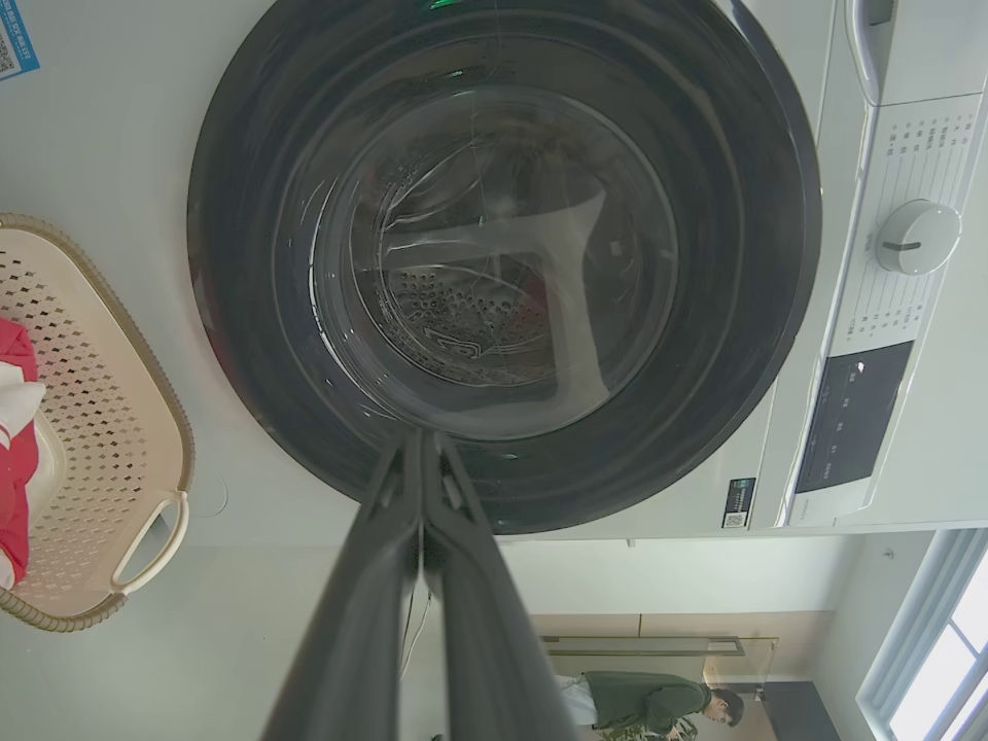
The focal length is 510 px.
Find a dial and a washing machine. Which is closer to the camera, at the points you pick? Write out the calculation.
Dial: at (924, 224), depth ≈ 31.5 cm
Washing machine: at (663, 191), depth ≈ 37.2 cm
Depths: 31.5 < 37.2
Closer to the camera: dial
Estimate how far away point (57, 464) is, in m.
0.479
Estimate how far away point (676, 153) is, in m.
0.352
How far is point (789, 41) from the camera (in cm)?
29.0
